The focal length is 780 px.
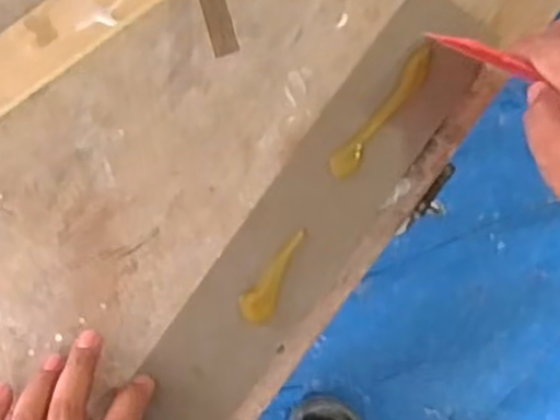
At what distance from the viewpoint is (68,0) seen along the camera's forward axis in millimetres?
474

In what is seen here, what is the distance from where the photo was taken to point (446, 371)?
4.002ft

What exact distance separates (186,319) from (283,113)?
0.462ft

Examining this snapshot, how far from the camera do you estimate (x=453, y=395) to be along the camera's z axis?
1.215m

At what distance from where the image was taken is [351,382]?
1.205 metres

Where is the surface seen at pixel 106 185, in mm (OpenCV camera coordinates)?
(-110, -15, 476)

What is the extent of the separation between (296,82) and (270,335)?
156mm

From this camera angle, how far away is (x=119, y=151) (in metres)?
0.481

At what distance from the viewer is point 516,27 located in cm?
50.6

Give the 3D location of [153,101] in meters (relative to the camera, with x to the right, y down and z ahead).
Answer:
(-0.082, -0.068, 0.488)

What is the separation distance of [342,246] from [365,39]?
129 millimetres

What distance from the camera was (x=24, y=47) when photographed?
0.472 meters

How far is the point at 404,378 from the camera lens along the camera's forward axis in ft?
3.975

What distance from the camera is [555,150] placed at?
39.2 centimetres

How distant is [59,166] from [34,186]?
0.020 m

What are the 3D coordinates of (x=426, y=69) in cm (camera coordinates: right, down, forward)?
(8.4, -8.4, 49.4)
